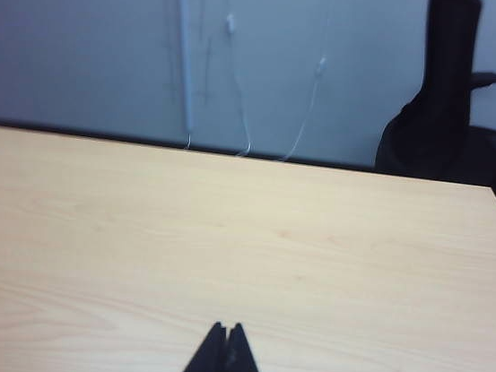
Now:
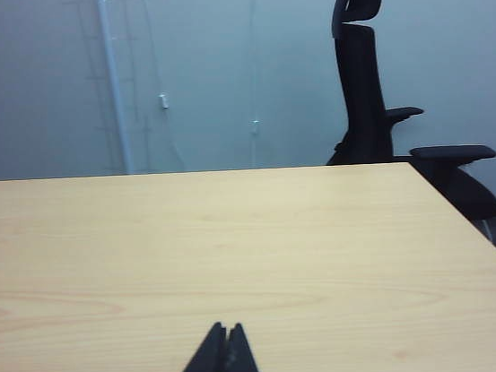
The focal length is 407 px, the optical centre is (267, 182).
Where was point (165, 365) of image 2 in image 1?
out of view
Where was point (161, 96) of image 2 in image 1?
[229, 19]
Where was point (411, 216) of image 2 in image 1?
[490, 273]
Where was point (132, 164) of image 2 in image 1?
[190, 85]
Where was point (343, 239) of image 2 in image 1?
[420, 294]
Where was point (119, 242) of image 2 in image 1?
[207, 252]
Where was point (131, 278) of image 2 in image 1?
[221, 305]
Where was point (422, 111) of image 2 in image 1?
out of view
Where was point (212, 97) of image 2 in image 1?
[281, 28]
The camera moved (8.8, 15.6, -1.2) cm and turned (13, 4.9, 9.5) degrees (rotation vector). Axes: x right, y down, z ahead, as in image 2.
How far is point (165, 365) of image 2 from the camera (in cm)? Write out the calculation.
In image 1: out of view, so can't triangulate
Estimated depth ~ 33.1 cm
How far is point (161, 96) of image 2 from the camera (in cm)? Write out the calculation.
In image 1: (229, 19)
Lens distortion: small
Corrected for the turn = (229, 19) rotated by (-13, -4.9, -9.5) degrees = (179, 128)
Parallax in y = 128 - 96 = 32 px
Pixels from centre = 128 - 182 = -54 px
Depth = (focal length * move down - pixels from centre * move ahead) / parallax = (407 * 15.6 - (-54) * (-1.2)) / 32 = (6349.2 - 64.8) / 32 = 6284.4 / 32 = 196.4 cm
